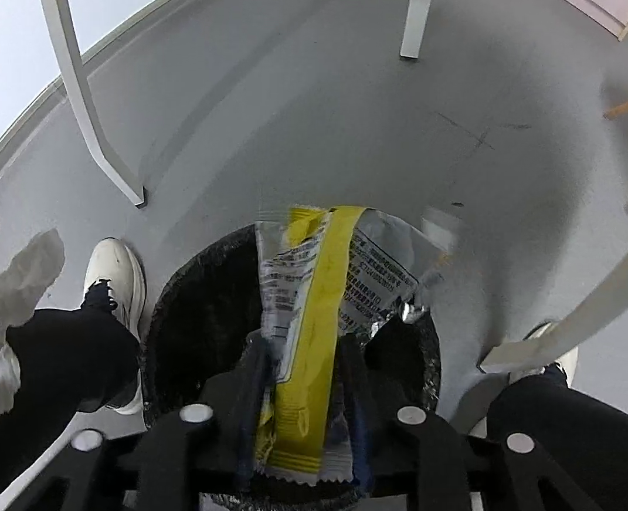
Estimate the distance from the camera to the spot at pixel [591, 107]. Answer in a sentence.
From the viewpoint of this photo, the spot at pixel [591, 107] is 69.8 centimeters away.
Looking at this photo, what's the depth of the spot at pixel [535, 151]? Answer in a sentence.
Measured from the camera, the spot at pixel [535, 151] is 64.5 centimeters away.
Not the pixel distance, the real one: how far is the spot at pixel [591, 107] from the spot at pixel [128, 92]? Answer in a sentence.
From the spot at pixel [591, 107] to the spot at pixel [128, 92] it is 120.0 centimeters.
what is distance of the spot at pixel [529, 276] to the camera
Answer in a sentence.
The distance between the lens and the spot at pixel [529, 276] is 56.0 centimeters.
